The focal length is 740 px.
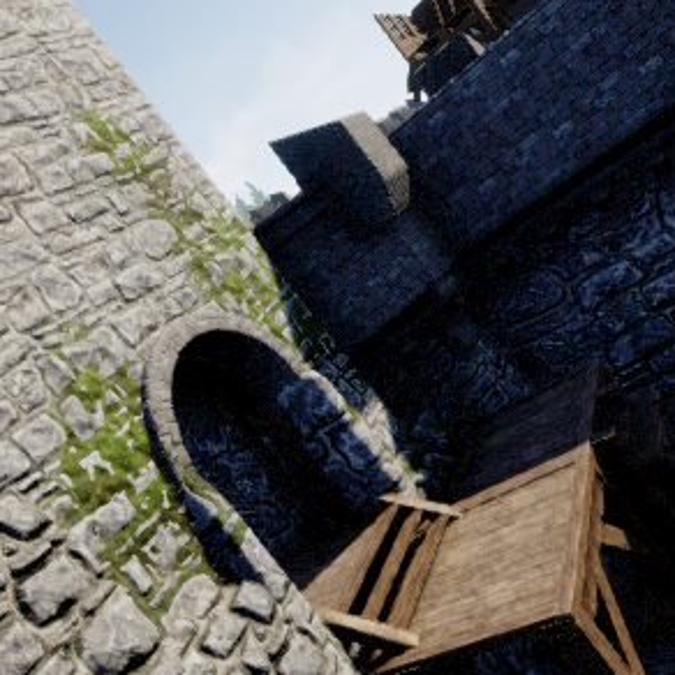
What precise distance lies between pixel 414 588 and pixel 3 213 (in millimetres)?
6417

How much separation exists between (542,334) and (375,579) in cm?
696

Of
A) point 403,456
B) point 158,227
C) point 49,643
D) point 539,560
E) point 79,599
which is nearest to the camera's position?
point 49,643

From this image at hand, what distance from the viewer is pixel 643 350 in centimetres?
1445

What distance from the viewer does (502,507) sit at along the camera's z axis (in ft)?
31.5

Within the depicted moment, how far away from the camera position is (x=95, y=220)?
9.04 m

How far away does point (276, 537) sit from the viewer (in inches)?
471

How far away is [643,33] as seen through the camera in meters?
12.2

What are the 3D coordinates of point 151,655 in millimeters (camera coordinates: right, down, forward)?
(-1626, 2764, 6187)

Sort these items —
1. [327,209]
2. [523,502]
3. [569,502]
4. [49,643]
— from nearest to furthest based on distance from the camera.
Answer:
[49,643], [569,502], [523,502], [327,209]

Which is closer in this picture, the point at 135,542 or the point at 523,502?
the point at 135,542

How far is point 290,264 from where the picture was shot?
40.1 ft

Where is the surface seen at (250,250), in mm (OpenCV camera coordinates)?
(-1388, -1329, 11450)

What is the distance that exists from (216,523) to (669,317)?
9906 millimetres

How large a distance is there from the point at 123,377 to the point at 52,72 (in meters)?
4.81

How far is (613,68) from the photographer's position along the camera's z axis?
41.0 ft

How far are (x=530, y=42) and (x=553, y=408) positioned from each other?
603 centimetres

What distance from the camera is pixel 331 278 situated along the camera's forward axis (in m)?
12.4

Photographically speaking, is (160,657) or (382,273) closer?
(160,657)

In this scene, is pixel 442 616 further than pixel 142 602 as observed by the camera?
Yes

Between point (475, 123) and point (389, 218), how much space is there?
105 inches

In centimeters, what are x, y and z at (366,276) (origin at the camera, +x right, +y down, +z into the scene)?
(43, -101, 1258)

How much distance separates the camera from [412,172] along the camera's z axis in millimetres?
14120
